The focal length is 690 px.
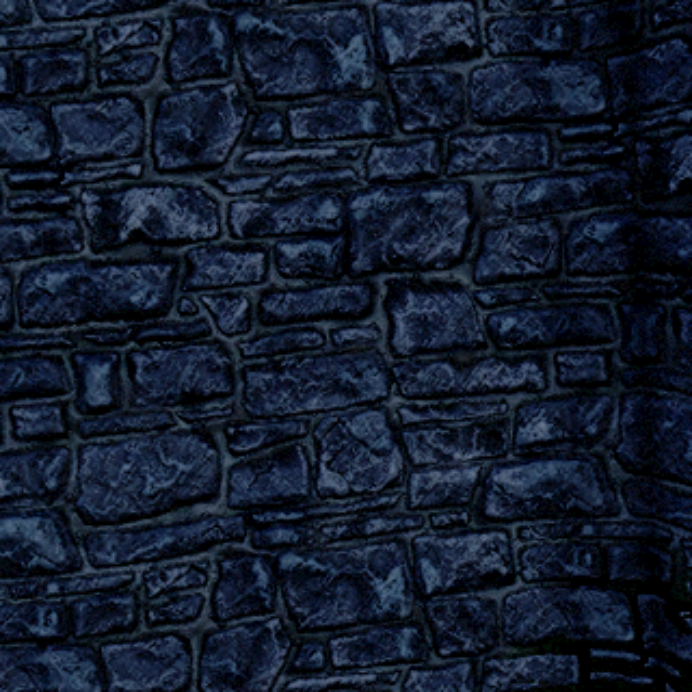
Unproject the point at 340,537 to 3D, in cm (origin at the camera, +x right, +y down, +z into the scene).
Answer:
(-2, 123, 473)

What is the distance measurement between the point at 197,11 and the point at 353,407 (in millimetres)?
2710

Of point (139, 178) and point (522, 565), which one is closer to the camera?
point (139, 178)

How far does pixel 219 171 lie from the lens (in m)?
4.37

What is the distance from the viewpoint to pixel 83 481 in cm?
465

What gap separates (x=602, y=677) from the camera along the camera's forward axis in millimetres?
4873

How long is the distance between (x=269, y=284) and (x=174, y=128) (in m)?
1.15

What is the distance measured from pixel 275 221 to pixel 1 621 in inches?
122

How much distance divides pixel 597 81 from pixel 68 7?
133 inches

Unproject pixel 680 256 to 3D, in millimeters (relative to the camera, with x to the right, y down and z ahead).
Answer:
(2043, -556, 4058)

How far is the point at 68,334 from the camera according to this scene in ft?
14.8

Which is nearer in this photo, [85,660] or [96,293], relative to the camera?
[96,293]

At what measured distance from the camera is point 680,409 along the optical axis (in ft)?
13.9

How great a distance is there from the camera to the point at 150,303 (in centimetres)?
449

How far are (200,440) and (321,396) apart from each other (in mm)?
823

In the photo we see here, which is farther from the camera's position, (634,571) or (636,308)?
(634,571)

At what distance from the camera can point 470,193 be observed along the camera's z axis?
441 cm

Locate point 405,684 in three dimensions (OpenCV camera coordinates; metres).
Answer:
(0.42, 2.23, 4.89)

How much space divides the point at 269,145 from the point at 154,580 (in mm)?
2899

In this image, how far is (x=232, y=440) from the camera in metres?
4.63

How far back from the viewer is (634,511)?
4.60m
